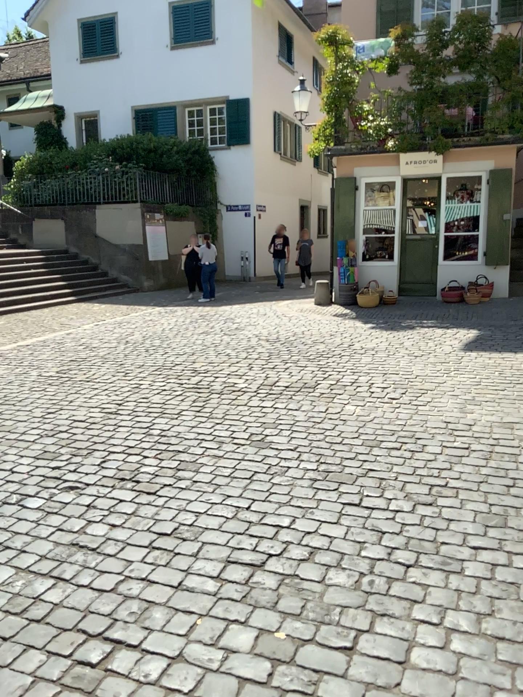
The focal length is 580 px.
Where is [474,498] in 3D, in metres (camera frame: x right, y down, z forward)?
(1.19, 0.85, 3.26)

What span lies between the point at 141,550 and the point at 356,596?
1.09 m

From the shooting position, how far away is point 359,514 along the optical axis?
311 cm

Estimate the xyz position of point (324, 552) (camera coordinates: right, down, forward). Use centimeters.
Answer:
(29, 99, 277)

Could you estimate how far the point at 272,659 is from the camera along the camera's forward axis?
2129 millimetres

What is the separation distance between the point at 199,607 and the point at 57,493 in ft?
5.04

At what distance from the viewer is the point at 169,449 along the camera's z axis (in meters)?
4.25

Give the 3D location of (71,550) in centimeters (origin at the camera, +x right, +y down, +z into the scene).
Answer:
(-97, 102, 291)

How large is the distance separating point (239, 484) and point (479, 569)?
1503 mm

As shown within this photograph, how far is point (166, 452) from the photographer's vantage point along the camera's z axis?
13.8ft

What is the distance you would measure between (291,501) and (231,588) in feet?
2.76

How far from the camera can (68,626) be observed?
92.4 inches

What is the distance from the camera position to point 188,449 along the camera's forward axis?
4.23 m

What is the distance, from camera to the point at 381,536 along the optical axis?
2.89m

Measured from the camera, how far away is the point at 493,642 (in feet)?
7.09

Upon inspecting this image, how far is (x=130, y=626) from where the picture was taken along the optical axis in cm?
233
